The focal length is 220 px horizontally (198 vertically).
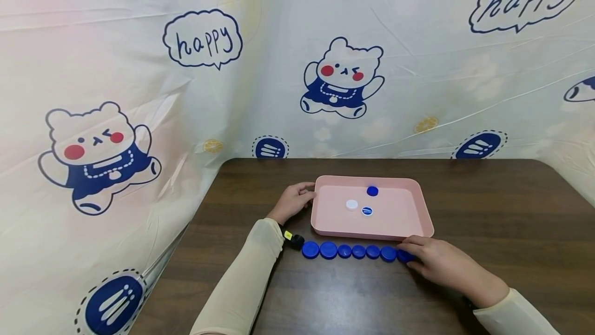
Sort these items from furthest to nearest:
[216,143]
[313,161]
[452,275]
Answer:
[313,161] → [216,143] → [452,275]

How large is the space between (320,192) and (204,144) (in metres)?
0.374

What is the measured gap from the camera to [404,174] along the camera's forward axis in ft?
2.131

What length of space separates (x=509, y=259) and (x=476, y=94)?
0.412m

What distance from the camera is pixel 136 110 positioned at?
46.2cm

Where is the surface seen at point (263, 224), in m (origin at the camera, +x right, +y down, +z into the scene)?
(-0.091, 0.137, 0.471)

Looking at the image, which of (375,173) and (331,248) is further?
(375,173)

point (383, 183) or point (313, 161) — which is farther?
point (313, 161)

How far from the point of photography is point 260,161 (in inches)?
30.39

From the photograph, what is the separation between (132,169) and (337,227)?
0.477 m

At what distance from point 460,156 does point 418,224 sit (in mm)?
329

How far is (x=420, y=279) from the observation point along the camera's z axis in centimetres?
43.8

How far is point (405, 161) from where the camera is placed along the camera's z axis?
710mm

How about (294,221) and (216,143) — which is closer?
(294,221)

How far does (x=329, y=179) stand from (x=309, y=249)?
0.232 m

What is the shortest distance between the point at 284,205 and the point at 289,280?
17.2 cm

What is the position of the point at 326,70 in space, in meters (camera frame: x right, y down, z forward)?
(0.049, -0.250, 0.507)

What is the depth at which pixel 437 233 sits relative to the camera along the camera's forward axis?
514 millimetres

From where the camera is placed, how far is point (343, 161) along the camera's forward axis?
28.72 inches

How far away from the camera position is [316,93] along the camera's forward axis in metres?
0.557

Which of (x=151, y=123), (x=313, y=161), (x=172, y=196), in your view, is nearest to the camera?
(x=151, y=123)

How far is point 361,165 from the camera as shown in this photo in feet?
2.298

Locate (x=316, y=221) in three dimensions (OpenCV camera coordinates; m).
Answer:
(0.028, 0.150, 0.538)
